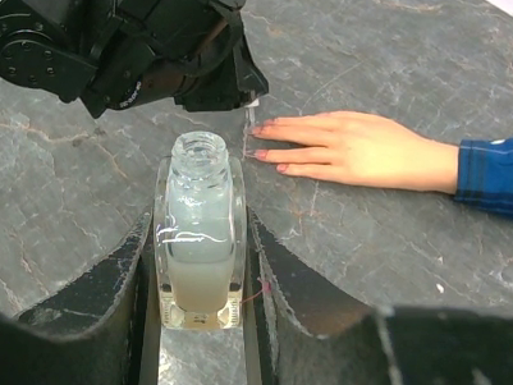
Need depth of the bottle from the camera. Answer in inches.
~4 in

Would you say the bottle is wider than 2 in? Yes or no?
no

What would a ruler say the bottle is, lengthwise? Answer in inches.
~2 in

